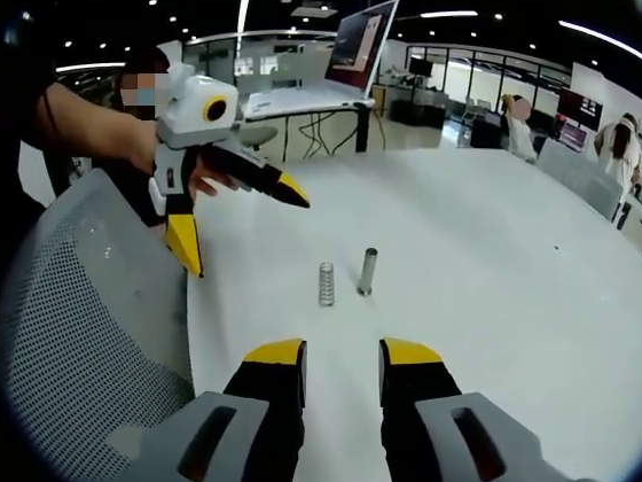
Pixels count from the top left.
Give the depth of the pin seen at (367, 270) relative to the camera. Around 0.230 m.
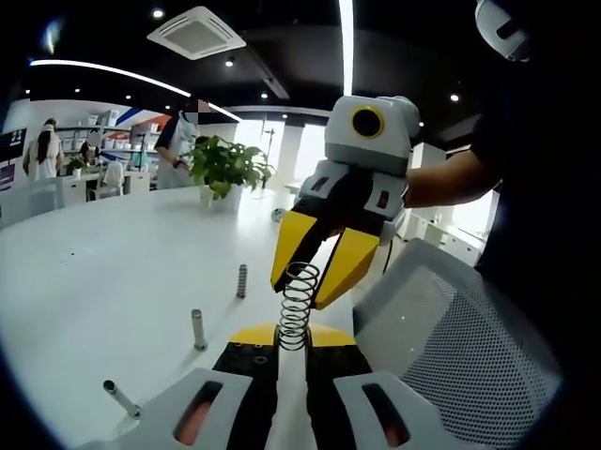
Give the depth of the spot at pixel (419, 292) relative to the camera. Around 0.240 m.
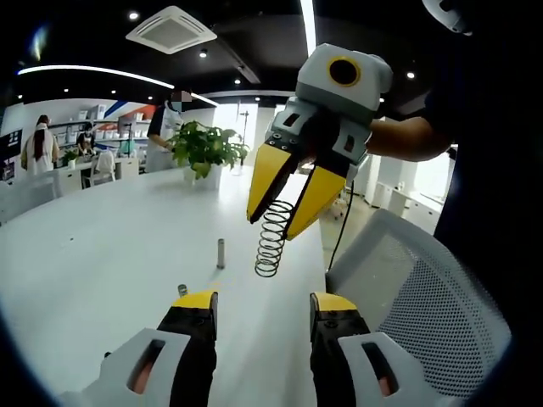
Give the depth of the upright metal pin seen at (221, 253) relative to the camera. Around 0.301 m.
